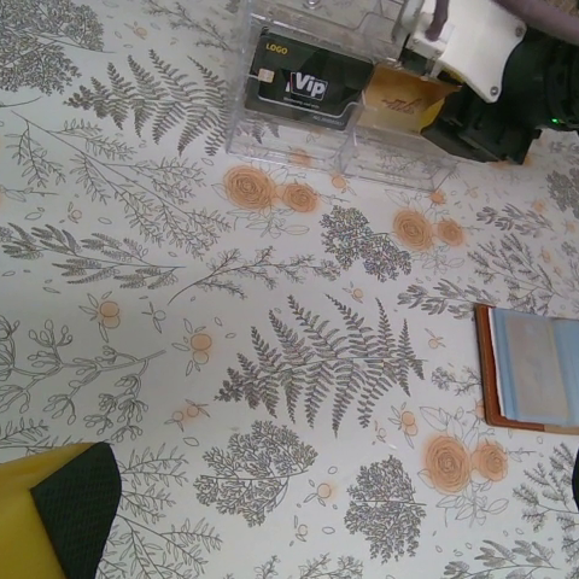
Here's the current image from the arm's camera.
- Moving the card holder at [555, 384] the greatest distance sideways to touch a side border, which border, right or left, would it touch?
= left
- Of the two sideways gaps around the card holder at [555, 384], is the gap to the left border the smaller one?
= no
